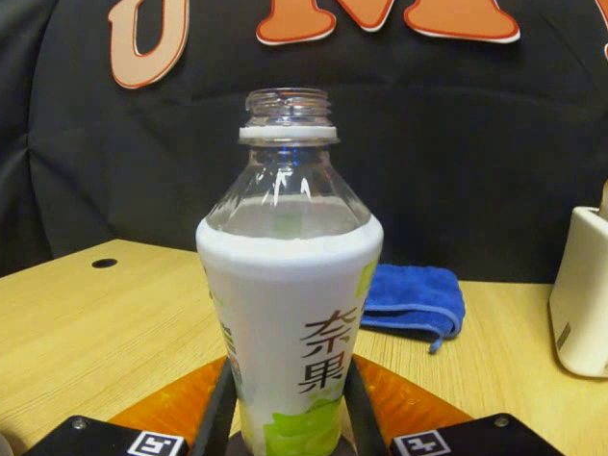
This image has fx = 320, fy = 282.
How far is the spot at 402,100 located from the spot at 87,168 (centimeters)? Around 61.8 cm, point to point.
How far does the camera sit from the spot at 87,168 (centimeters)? 53.5 cm.
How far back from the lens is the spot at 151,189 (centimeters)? It's roughly 52.3 cm from the lens.
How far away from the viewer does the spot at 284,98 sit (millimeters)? It's roughly 85 mm from the lens.
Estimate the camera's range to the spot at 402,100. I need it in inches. Approximately 12.7 in.
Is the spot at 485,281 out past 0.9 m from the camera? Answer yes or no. no
